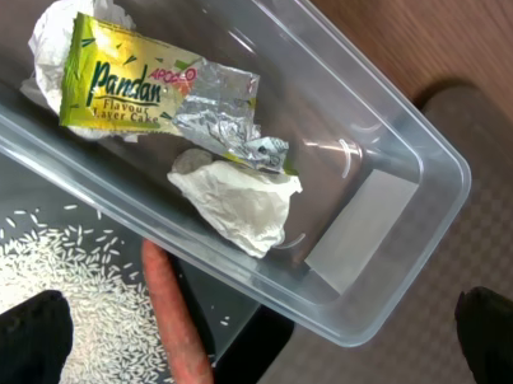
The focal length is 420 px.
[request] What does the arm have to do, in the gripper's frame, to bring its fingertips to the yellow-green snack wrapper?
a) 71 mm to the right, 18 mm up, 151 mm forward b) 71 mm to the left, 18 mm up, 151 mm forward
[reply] b
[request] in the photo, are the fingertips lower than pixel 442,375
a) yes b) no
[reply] b
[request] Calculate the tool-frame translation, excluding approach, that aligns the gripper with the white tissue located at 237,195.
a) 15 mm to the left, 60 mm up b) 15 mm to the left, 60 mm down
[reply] b
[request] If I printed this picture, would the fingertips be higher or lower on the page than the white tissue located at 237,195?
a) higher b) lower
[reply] b
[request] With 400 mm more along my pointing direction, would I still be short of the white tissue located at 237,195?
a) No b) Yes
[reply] a
